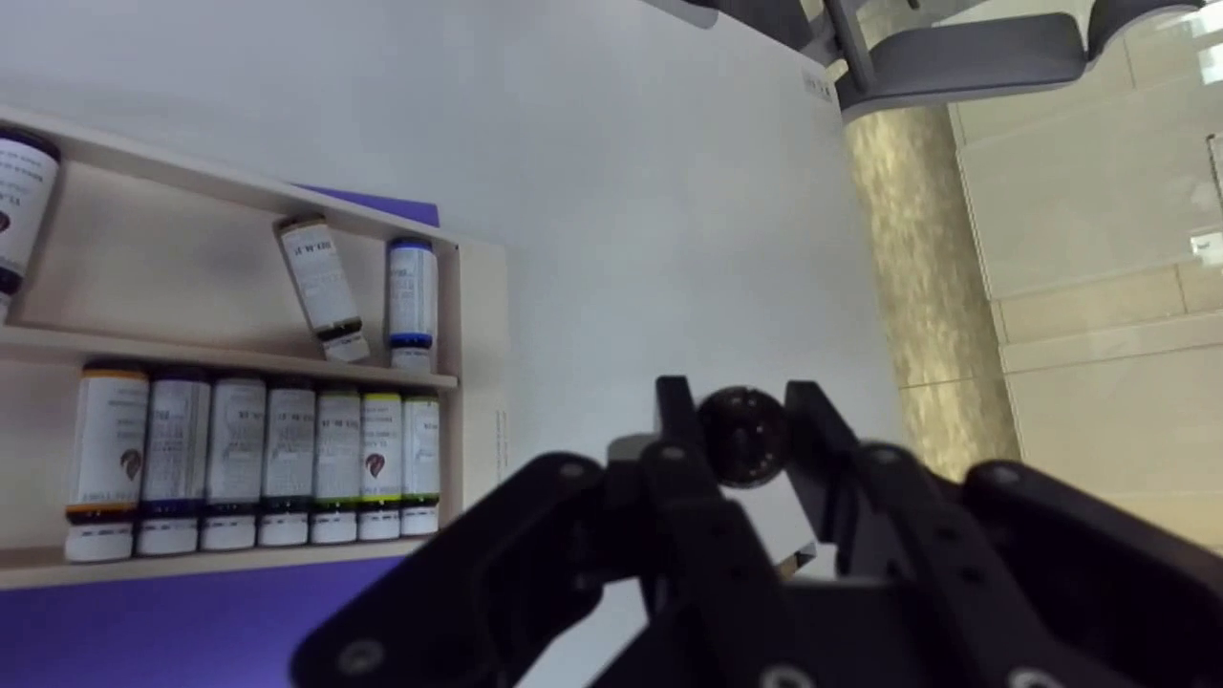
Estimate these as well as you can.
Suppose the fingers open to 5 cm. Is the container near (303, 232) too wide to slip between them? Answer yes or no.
No
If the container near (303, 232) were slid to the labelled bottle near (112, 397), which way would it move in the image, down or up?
Down
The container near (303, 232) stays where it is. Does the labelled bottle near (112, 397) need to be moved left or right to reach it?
Right
